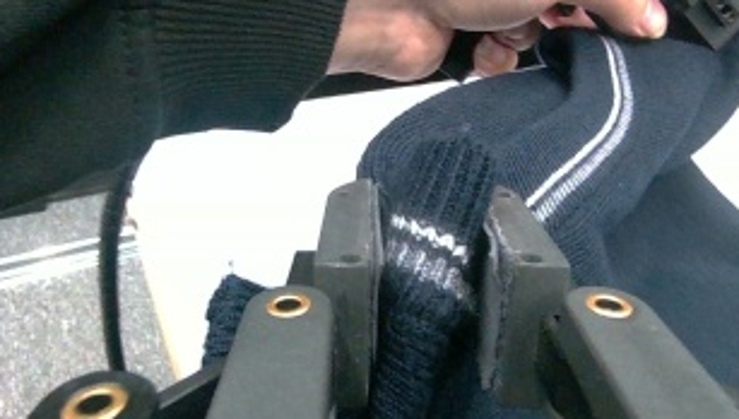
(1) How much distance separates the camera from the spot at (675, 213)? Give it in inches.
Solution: 11.0 inches
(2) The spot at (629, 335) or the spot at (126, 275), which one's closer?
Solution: The spot at (629, 335)
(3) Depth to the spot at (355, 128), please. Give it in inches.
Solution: 13.9 inches
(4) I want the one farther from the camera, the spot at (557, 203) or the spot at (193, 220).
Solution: The spot at (193, 220)
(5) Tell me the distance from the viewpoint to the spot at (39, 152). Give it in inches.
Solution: 4.5 inches
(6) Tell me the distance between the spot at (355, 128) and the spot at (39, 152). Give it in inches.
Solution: 9.8 inches
